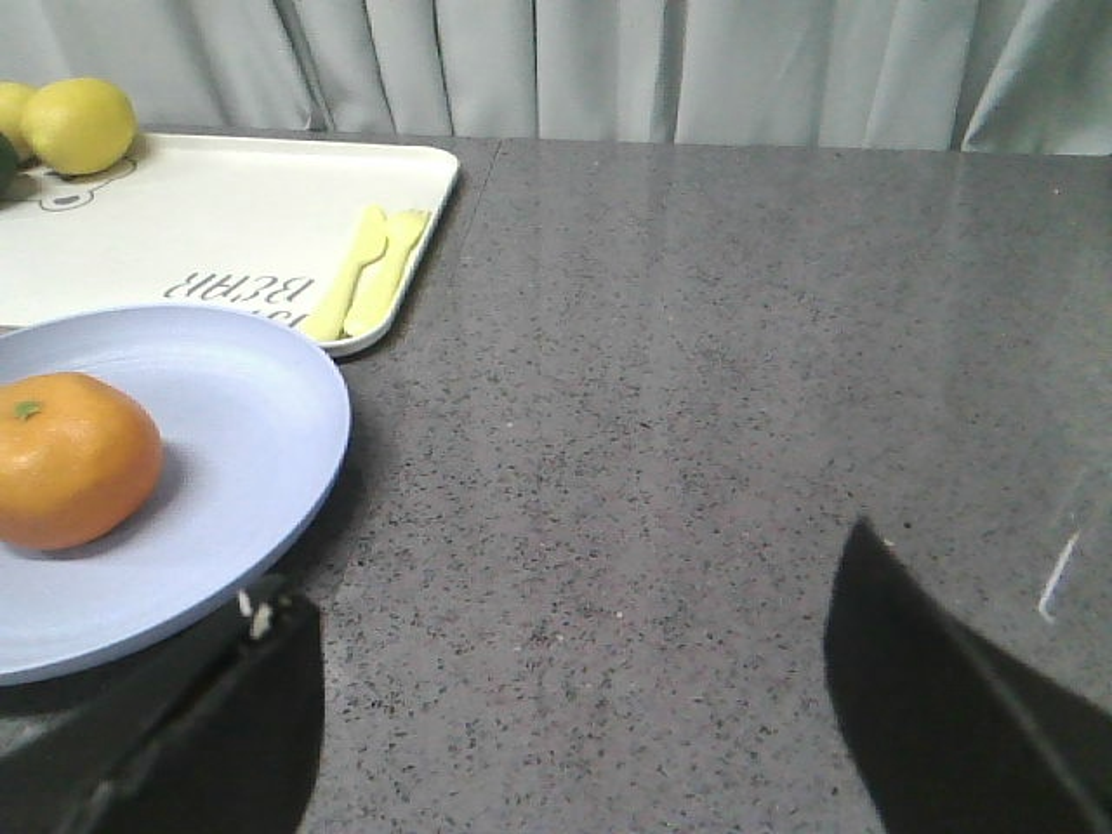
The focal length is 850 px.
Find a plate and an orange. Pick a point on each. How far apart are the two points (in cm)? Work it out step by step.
Plate: pixel (244, 436), depth: about 41.4 cm
Orange: pixel (70, 461), depth: about 33.5 cm
Difference in the image plane: about 3.9 cm
Depth difference = 41.4 - 33.5 = 7.9 cm
Total distance = sqrt(difference in the image plane^2 + depth difference^2) = sqrt(3.9^2 + 7.9^2) = 8.8 cm
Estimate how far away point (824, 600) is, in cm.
34.3
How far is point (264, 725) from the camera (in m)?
0.098
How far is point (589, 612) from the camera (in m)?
0.338
